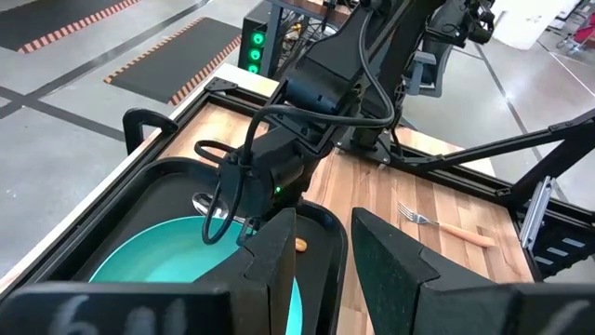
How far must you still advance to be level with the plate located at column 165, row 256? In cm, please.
24.7
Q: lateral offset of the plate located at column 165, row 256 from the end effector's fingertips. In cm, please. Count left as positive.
19.3
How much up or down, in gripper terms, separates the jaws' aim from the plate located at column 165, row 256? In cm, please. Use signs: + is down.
19.4
